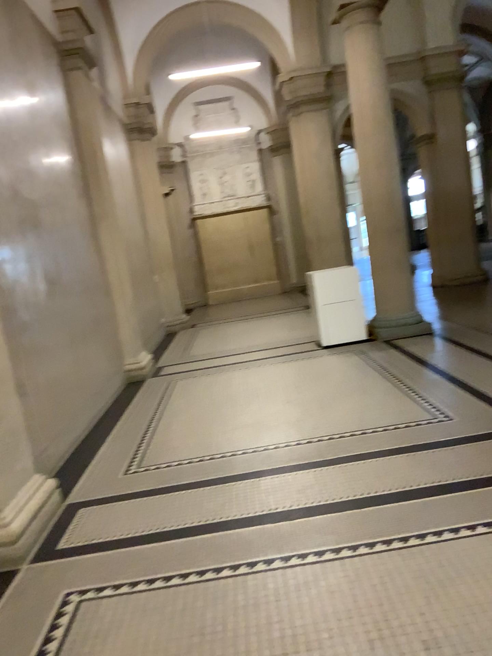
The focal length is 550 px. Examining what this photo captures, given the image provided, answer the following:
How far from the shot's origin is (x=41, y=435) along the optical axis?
4.25m

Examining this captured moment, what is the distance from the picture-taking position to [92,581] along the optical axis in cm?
264

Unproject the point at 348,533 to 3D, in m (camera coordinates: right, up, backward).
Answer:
(0.50, -1.01, -2.68)

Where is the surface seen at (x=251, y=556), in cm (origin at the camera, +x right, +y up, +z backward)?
(2, -110, -262)

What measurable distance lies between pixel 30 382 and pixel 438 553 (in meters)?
3.09

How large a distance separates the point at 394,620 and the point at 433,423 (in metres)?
2.13

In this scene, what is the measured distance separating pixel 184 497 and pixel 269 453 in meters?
0.75

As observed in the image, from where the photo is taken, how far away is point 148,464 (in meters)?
4.03

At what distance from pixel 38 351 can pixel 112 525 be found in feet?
5.77

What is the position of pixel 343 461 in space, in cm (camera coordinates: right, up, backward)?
(63, -88, -355)

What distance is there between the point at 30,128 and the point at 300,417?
11.2 feet

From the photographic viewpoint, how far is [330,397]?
4.95 meters

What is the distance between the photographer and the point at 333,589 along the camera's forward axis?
89.6 inches

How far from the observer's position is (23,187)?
453 centimetres

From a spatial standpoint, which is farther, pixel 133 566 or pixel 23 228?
pixel 23 228

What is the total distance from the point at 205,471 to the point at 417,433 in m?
1.51

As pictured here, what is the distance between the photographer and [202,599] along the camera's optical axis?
7.75ft

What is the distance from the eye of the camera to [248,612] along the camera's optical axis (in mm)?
2230

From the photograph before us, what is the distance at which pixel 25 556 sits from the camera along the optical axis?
117 inches
